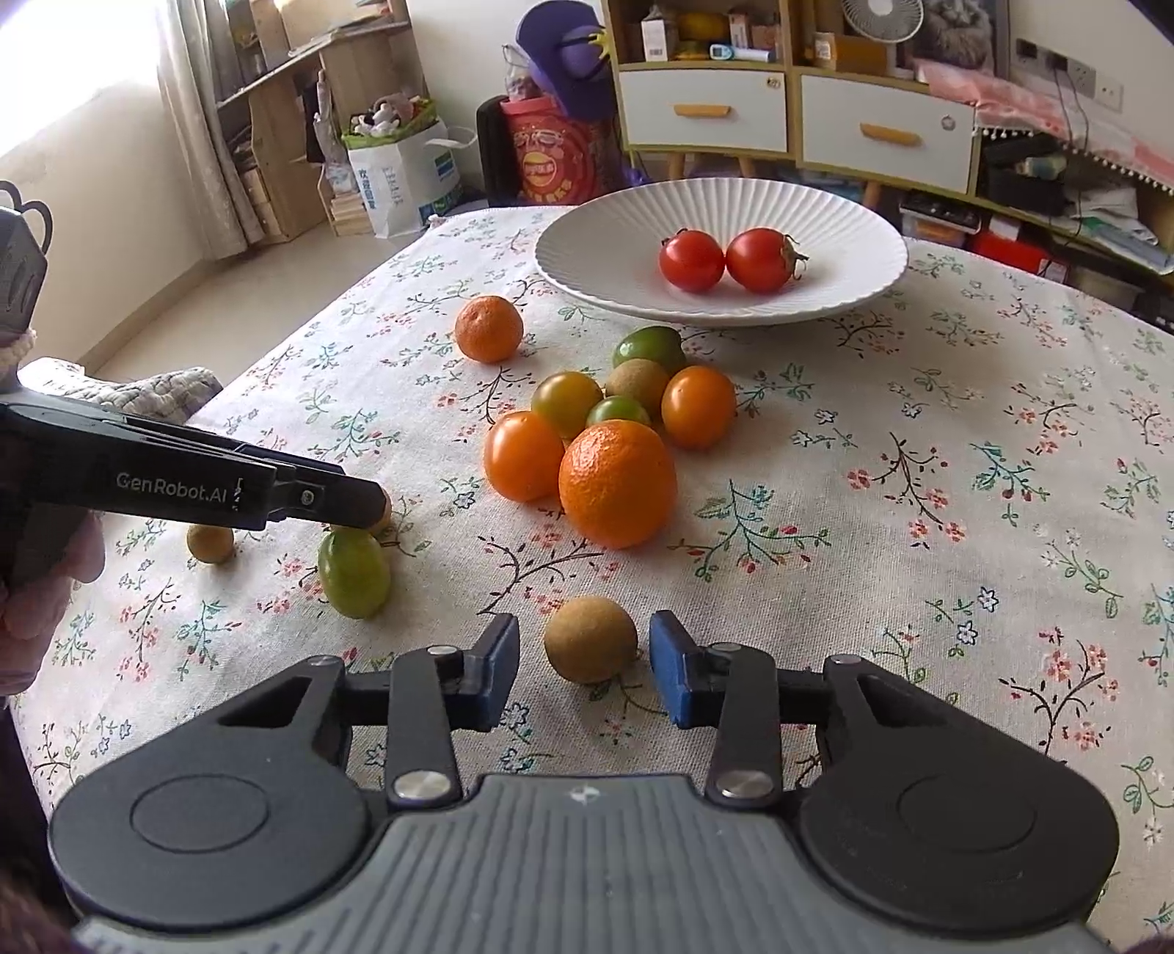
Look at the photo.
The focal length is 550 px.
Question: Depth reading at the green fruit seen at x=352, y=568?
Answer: 177 millimeters

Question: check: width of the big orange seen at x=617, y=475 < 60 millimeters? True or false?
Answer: True

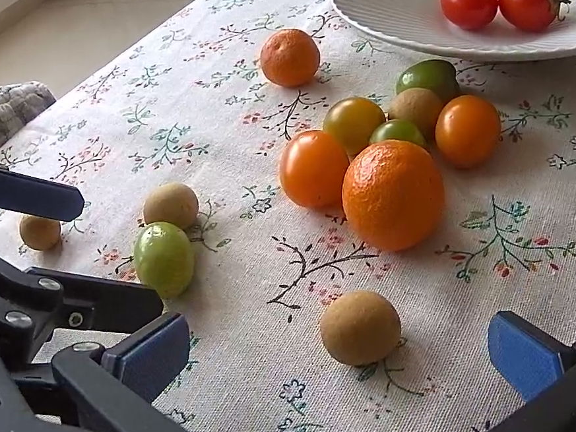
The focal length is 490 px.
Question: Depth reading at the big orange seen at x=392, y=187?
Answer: 175 millimeters

